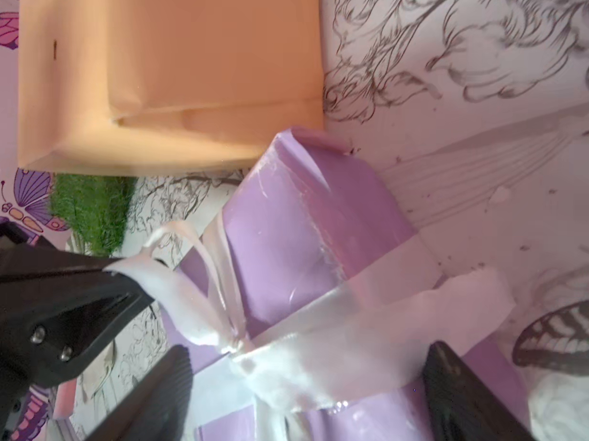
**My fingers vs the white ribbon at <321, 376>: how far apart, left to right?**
Right: 0.4 cm

